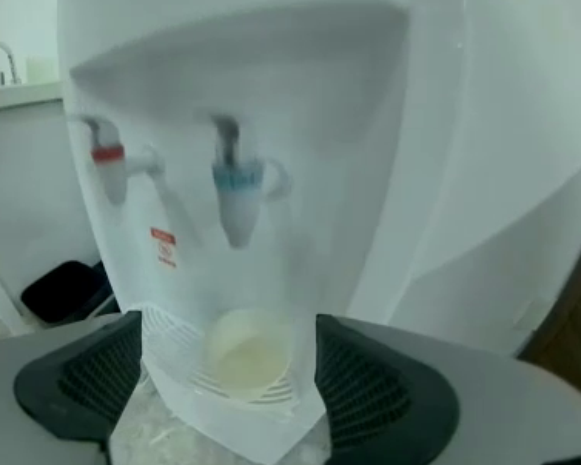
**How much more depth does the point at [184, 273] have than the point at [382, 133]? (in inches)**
4.2in

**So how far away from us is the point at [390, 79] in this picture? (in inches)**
4.0in

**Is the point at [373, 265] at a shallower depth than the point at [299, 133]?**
no

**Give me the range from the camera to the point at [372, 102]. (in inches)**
4.4in

